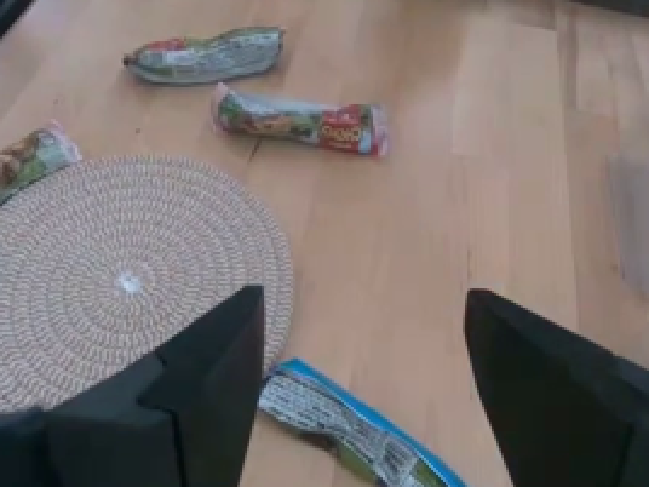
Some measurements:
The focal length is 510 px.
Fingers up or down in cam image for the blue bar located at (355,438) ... Down.
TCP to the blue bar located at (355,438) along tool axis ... 113 mm.
